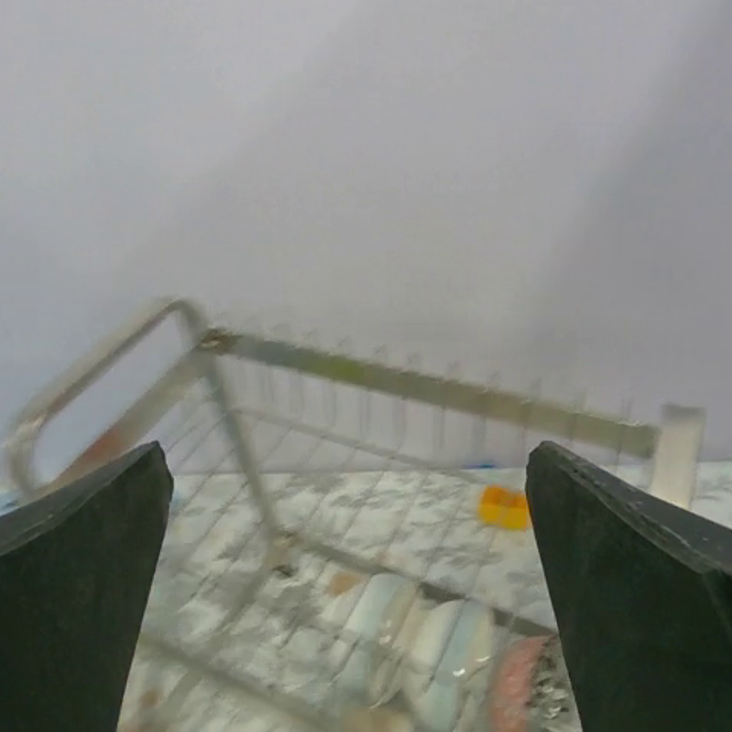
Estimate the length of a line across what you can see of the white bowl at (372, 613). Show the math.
Real size ≈ 13.4 cm
Opposite edges: (348, 690), (387, 574)
Size in the image = √((387 − 348)² + (690 − 574)²) = 122 px
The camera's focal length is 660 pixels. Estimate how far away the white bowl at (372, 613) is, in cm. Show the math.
Distance = focal length × real size / size in the image = 660 × 13.4 / 122 = 72.5 cm
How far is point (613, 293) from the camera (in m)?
0.72
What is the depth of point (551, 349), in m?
0.78
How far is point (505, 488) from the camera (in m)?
0.82
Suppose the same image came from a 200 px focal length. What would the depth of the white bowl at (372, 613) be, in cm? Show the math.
Distance = focal length × real size / size in the image = 200 × 13.4 / 122 = 22.0 cm
